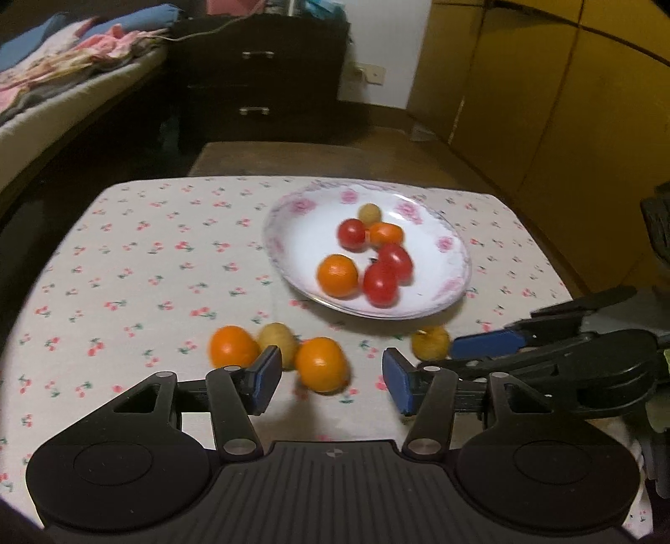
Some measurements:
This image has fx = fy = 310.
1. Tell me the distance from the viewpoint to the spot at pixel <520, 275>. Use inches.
12.4
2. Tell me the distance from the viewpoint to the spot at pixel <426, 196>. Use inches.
15.3
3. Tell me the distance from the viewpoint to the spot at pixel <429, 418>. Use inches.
2.8
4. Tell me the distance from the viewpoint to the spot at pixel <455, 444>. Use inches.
7.1
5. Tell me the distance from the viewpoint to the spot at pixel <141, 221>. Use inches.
11.5
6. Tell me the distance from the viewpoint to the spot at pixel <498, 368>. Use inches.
5.2
